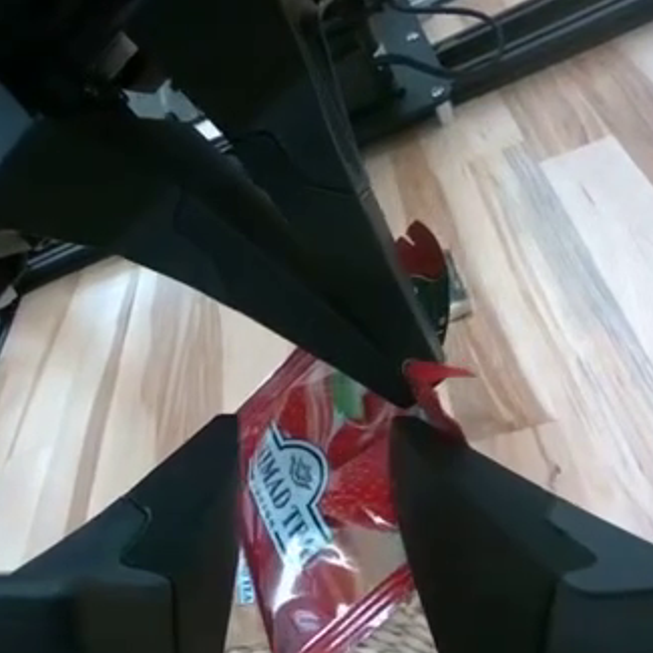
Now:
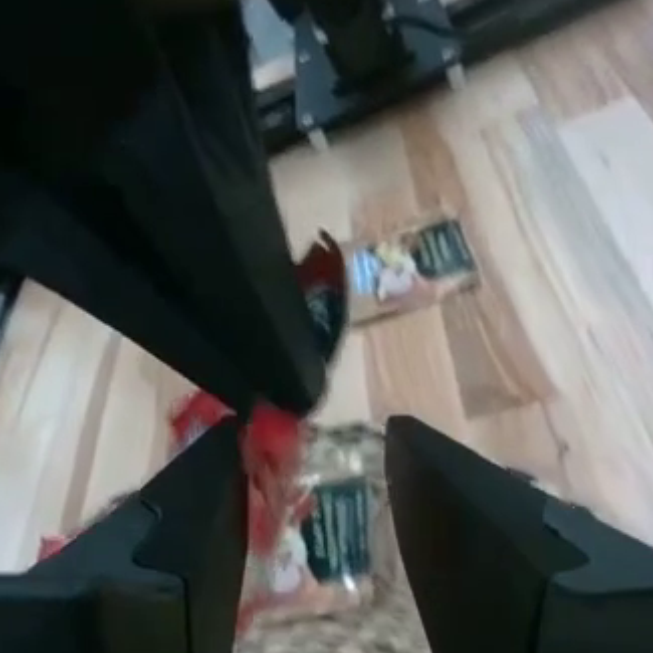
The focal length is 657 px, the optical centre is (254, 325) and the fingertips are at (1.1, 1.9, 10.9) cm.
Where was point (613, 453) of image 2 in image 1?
[602, 474]
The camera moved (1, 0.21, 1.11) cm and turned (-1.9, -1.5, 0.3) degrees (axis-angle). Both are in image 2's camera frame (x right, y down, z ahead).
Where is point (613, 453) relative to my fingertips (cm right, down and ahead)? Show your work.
In image 1: (602, 474)
Lens distortion: small
With the camera's turn undone = (602, 474) rotated by (1.9, 1.5, -0.3) degrees = (623, 451)
Parallax in x = 623 - 613 = 10 px
Pixels from centre = 623 - 254 = 369 px
Depth = (focal length * move right - pixels from centre * move ahead) / parallax = (657 * 1 - 369 * 1.11) / 10 = (657 - 409.59) / 10 = 247.41 / 10 = 24.7 cm
Right of the camera = (x - centre x) * depth / focal length = (613 - 254) * 24.7 / 657 = 13.5 cm
Down from the camera = (y - centre y) * depth / focal length = (453 - 325) * 24.7 / 657 = 4.8 cm
Offset = (right, down, depth) - fingertips = (13.5, 4.8, 24.7) - (1.1, 1.9, 10.9) = (12.4, 2.9, 13.8) cm
Between the fingers? no
